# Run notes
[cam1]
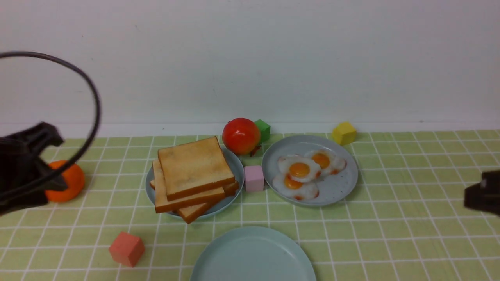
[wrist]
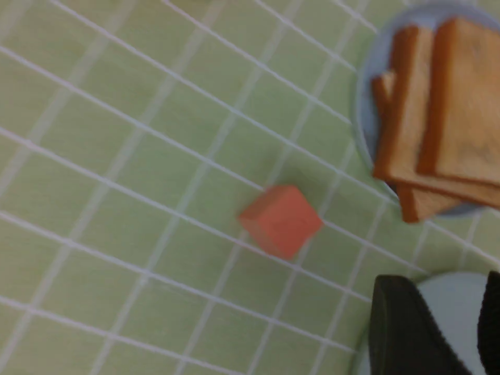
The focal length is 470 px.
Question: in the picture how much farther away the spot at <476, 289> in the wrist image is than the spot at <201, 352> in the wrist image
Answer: 8.3 cm

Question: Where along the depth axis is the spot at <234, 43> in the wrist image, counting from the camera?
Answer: 32.9 cm

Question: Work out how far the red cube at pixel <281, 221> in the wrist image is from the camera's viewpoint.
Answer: 29.4 cm

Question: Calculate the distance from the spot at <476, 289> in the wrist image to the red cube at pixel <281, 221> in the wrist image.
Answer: 20.3 cm

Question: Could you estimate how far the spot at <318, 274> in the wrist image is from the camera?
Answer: 34.2 cm

